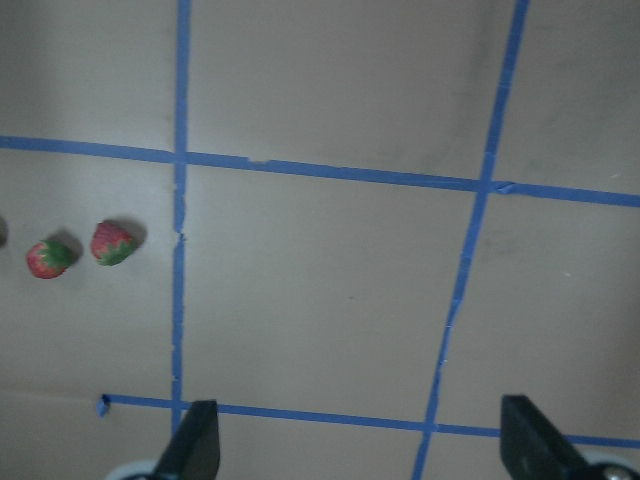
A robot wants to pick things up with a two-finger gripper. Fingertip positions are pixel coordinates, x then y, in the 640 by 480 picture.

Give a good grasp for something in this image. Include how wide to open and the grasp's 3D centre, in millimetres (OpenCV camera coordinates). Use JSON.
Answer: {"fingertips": [[34, 229], [75, 279]], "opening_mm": 52, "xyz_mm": [-222, 10, 386]}

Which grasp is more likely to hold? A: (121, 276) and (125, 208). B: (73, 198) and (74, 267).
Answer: A

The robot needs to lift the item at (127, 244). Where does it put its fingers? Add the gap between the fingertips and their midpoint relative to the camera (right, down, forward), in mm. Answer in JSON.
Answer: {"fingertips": [[91, 213], [138, 265]], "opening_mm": 55, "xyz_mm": [-169, -2, 381]}

